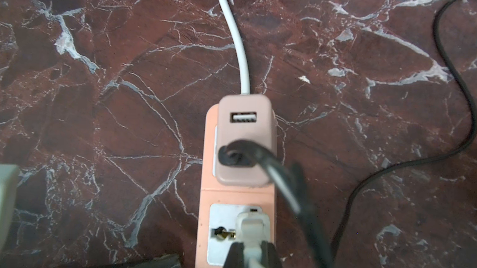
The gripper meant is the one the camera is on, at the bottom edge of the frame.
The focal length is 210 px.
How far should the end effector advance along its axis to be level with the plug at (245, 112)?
Roughly 29 mm ahead of the tips.
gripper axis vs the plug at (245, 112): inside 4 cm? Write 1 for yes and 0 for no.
0
